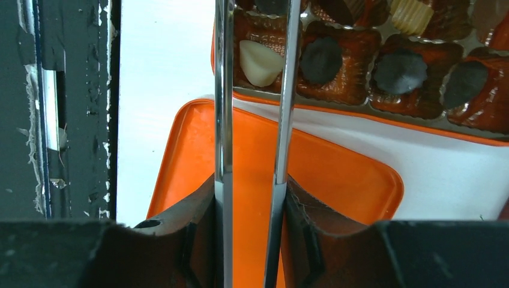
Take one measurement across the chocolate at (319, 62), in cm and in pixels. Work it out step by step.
True size ≈ 3.0 cm
Opposite edges: (310, 82), (332, 38)
Apparent size = √((332 − 310)² + (82 − 38)²) = 49 px
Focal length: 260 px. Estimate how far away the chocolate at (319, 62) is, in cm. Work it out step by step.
Depth = focal length × true size ÷ apparent size = 260 × 3.0 ÷ 49 = 15.9 cm
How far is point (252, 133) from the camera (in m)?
0.205
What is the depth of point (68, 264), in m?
0.031
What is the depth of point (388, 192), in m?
0.205
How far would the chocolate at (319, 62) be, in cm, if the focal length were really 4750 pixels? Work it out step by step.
Depth = focal length × true size ÷ apparent size = 4750 × 3.0 ÷ 49 = 290.8 cm
